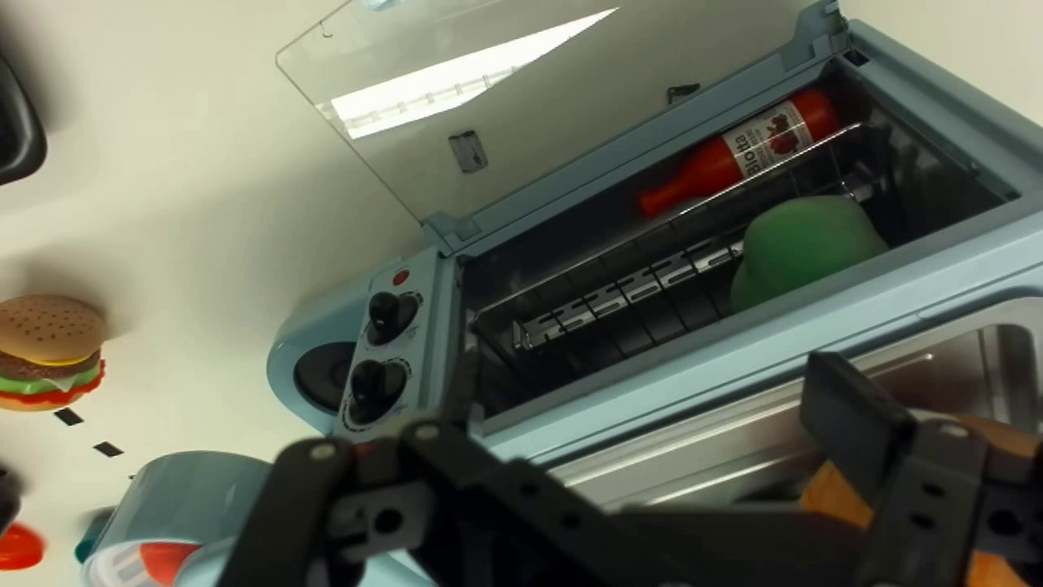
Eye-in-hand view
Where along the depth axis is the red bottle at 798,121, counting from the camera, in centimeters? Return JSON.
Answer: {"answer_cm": 31.5}
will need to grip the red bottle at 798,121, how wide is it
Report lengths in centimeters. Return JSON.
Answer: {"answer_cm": 2.9}
